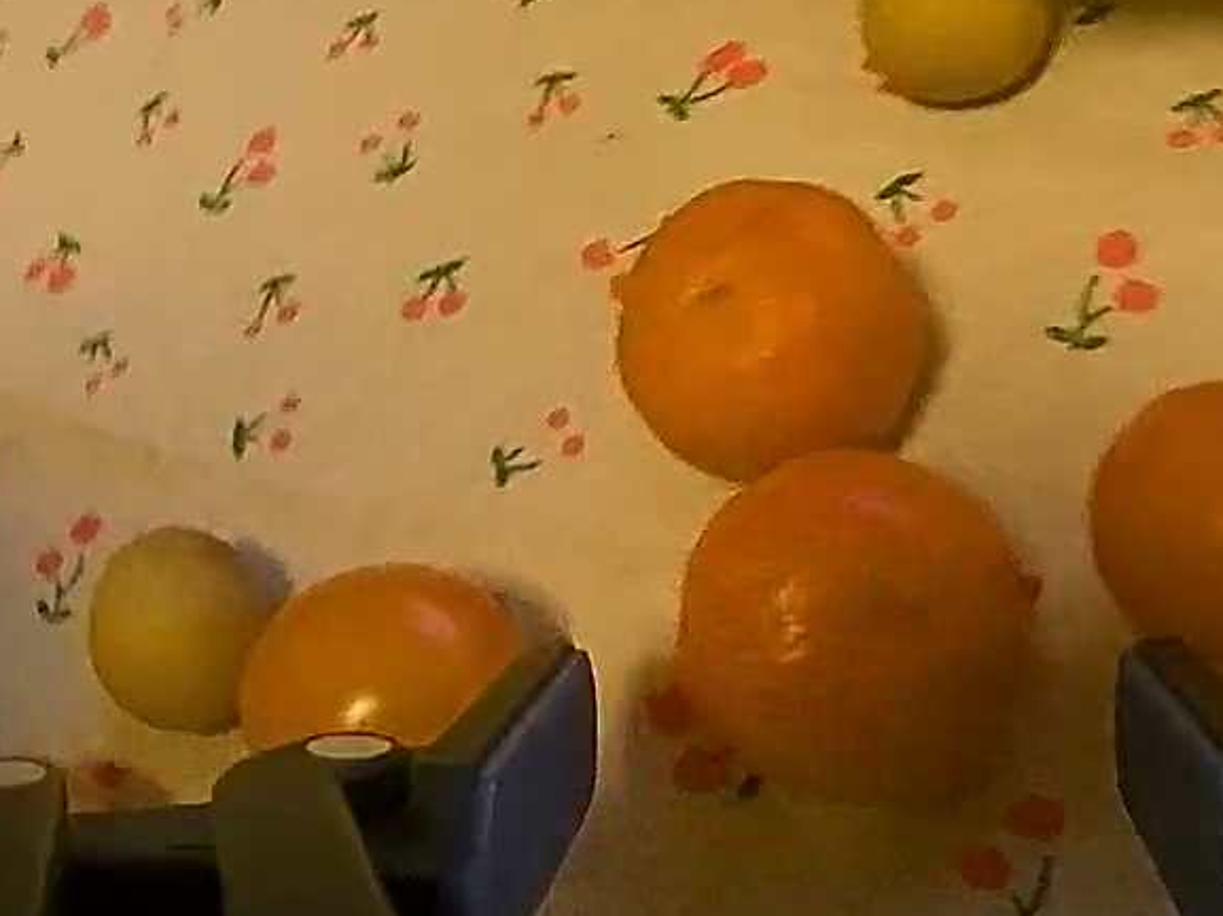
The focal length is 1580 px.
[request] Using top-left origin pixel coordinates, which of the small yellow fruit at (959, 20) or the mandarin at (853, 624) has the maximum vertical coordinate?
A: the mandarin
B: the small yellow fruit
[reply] A
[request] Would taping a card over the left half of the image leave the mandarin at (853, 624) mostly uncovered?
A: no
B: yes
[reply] B
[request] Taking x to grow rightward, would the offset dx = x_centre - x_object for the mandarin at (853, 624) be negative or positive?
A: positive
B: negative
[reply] B
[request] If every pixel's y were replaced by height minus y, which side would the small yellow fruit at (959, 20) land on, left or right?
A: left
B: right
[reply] B
